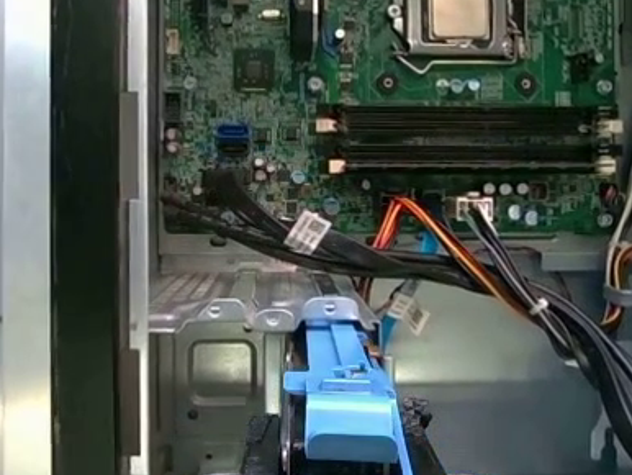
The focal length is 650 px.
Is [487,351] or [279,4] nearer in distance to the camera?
[279,4]

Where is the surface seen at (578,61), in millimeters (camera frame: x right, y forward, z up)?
(140, 342, 94)

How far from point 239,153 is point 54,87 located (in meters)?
0.16

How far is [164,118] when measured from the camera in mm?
333

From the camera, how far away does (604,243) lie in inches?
14.40

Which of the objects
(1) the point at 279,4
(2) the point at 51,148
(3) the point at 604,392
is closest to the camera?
(2) the point at 51,148

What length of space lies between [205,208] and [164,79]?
7.8 cm

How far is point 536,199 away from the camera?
0.35 m

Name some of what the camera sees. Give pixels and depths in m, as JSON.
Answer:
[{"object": "motherboard", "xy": [429, 4], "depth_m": 0.339}, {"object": "blue carrier", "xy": [343, 420], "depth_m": 0.123}]

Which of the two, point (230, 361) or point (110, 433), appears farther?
point (230, 361)

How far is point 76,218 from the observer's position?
0.18 meters

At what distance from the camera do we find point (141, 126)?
0.19 m

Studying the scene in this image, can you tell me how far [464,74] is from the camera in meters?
0.35

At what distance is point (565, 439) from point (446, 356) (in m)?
0.09

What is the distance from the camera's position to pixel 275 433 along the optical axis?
0.14m

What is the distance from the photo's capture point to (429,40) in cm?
34.0

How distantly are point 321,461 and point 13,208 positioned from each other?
28.8cm

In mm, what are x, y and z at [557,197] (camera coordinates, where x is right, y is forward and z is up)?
(131, 355, 22)
